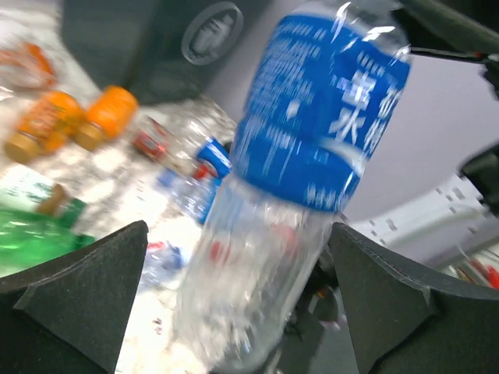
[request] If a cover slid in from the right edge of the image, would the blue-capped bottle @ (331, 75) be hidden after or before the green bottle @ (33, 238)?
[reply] Before.
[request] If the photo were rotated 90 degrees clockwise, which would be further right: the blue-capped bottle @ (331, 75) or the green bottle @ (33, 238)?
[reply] The blue-capped bottle.
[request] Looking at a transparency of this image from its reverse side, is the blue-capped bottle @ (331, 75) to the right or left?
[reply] Left.
